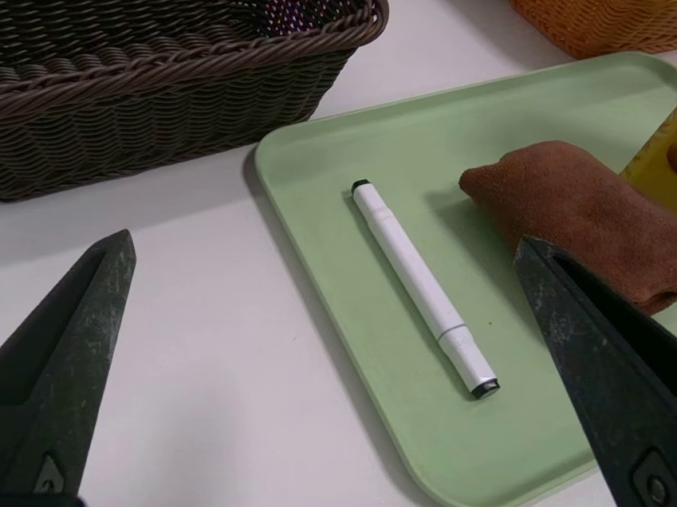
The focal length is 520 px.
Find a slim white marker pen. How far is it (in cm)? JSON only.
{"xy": [448, 328], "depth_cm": 27.3}
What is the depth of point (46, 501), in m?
0.059
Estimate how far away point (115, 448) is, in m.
0.246
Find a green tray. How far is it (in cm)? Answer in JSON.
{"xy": [491, 450], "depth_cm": 25.0}
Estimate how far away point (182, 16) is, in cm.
41.8
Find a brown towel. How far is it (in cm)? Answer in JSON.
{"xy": [551, 196], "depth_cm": 28.4}
